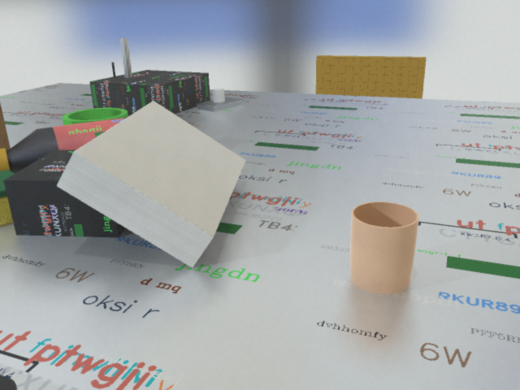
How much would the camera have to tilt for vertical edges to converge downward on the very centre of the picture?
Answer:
68 deg
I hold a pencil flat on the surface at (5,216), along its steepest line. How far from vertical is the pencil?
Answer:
0 deg
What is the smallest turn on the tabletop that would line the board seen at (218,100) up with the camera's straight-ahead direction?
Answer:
41 deg
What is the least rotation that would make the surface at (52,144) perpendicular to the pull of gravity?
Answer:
51 deg
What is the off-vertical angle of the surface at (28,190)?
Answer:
0 deg
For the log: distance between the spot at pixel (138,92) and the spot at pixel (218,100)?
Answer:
14.0 cm
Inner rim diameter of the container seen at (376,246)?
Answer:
3.9 cm
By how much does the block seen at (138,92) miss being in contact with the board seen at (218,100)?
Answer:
1.3 cm
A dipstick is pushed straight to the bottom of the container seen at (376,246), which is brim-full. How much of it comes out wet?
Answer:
4.3 cm
